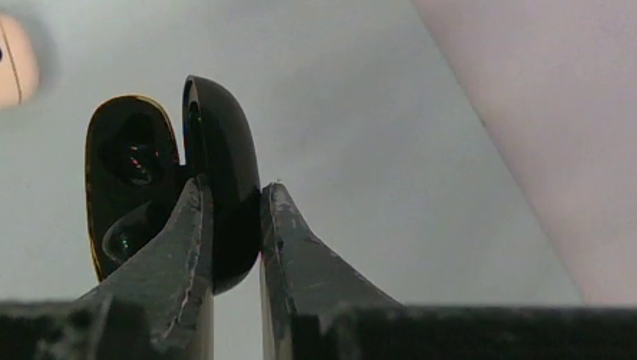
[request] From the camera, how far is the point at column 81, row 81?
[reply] around 14.0 in
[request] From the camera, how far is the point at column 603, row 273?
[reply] around 22.9 in
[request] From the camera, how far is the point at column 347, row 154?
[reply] around 18.5 in
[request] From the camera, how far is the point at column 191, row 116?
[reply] around 5.9 in
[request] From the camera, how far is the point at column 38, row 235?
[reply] around 12.7 in
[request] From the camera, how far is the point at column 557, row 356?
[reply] around 1.4 in
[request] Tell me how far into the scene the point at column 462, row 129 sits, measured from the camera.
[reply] around 22.0 in
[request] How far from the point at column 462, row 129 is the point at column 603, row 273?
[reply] around 6.9 in
